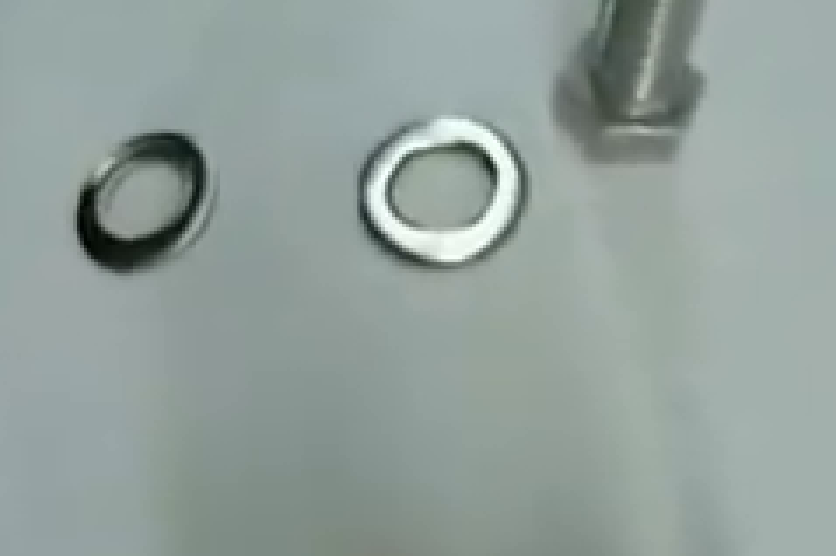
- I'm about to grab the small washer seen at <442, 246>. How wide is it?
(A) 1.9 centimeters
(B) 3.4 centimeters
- B
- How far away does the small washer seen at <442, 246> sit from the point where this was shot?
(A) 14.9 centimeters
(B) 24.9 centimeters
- A
